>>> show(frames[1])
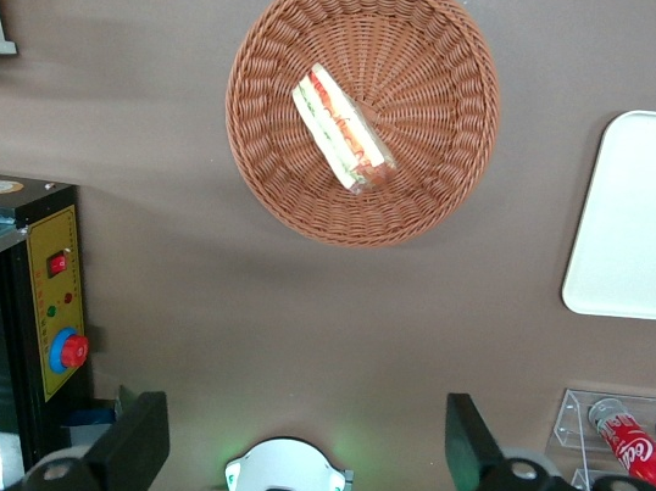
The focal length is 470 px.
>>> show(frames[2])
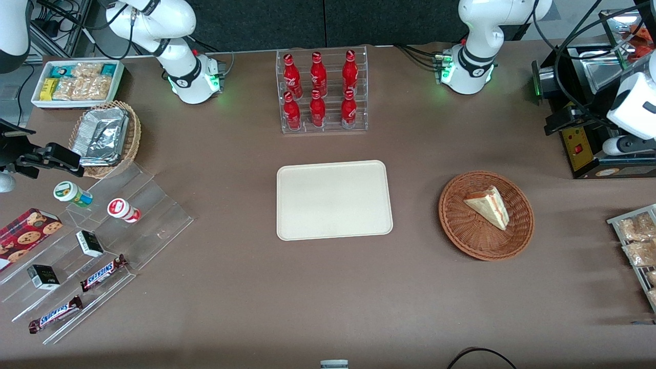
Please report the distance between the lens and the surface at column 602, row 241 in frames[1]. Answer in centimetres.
59.5 centimeters
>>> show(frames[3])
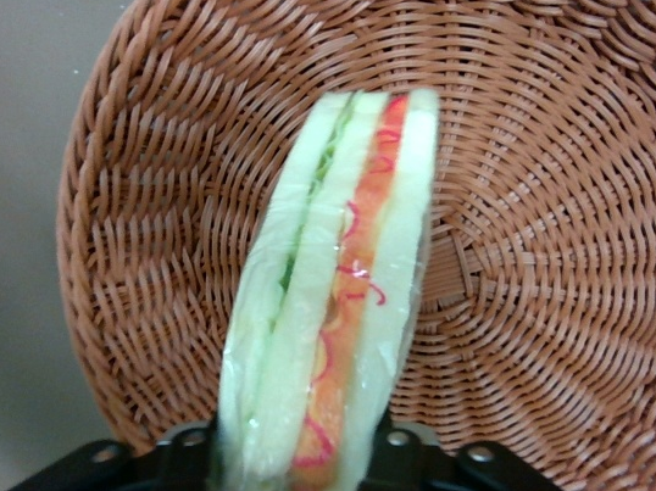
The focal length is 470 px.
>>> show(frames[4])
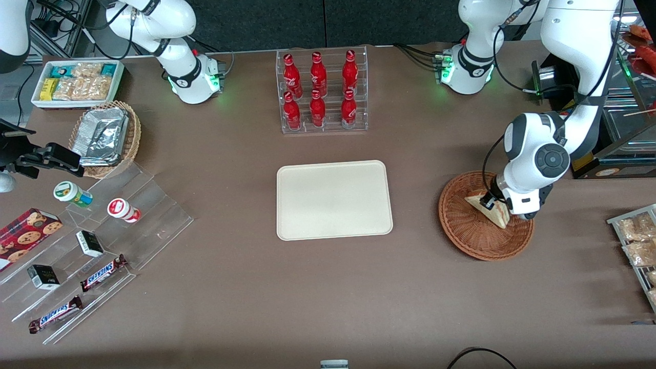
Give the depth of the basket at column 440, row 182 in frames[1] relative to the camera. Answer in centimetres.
55.5 centimeters
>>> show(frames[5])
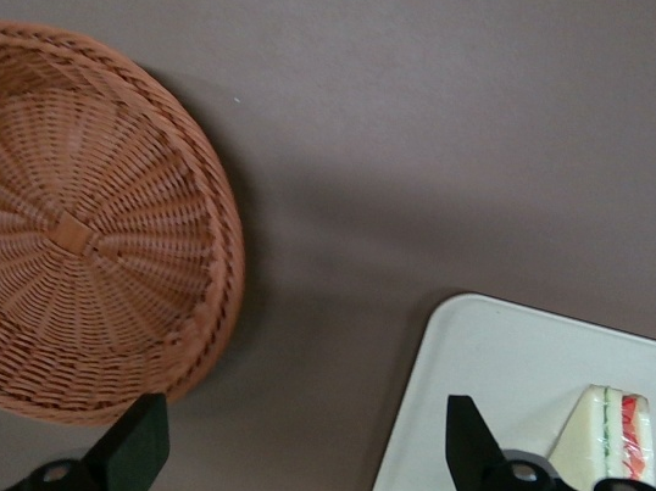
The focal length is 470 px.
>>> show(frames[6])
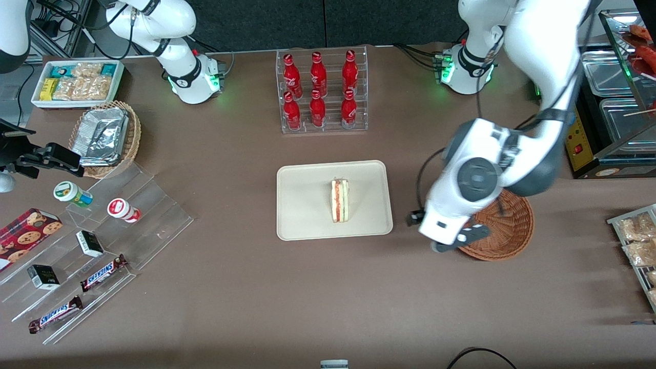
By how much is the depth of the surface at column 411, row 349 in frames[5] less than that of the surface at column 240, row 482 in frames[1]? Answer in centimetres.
29.4 centimeters
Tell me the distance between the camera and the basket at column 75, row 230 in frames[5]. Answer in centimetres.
38.2 centimeters
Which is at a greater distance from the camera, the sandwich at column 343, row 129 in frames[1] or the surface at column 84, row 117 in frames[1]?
the surface at column 84, row 117 in frames[1]
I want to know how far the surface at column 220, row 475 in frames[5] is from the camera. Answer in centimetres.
44.2 centimeters
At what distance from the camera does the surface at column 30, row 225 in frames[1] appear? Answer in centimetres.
51.4 centimeters
